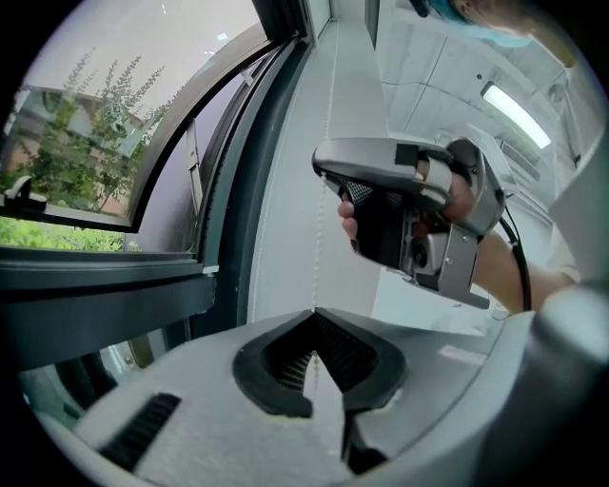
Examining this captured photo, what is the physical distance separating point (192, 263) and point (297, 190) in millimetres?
210

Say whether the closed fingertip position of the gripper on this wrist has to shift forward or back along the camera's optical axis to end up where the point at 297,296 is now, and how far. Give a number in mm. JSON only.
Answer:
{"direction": "forward", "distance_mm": 135}

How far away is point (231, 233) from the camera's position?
0.236 m

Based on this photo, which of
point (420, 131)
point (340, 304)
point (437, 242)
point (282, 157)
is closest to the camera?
point (437, 242)

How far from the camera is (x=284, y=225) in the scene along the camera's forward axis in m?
0.258

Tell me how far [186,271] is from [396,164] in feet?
0.825

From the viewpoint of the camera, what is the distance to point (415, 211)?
0.374ft

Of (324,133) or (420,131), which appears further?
(420,131)

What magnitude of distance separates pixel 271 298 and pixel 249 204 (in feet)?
0.576

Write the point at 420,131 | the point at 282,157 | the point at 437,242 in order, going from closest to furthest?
the point at 437,242 < the point at 282,157 < the point at 420,131

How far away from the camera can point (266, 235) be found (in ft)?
0.865

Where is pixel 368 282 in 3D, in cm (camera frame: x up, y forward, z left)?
(-6.8, 22.3, -10.2)

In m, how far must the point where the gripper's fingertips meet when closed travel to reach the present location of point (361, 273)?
0.142

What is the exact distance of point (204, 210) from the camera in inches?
7.62

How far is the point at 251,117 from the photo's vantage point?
21.6 centimetres

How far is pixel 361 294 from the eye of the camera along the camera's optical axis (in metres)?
0.224

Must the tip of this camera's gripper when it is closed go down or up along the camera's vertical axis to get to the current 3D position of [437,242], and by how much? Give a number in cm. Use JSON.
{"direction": "up", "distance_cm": 5.3}

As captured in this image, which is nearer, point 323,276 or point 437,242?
point 437,242

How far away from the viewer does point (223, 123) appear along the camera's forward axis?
9.96 inches

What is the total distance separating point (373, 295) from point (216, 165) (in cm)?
33.7

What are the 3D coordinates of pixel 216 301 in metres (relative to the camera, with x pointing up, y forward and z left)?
(-0.115, 0.235, 0.174)

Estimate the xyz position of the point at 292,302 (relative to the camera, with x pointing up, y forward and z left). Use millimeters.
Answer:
(-110, 246, 27)

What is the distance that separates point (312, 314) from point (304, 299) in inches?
6.03

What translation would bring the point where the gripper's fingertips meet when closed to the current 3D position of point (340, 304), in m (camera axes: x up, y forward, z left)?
(-0.054, 0.120, -0.048)

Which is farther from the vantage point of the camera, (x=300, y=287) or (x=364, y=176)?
(x=300, y=287)

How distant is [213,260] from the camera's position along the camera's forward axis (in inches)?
8.11

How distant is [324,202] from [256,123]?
9.08 inches
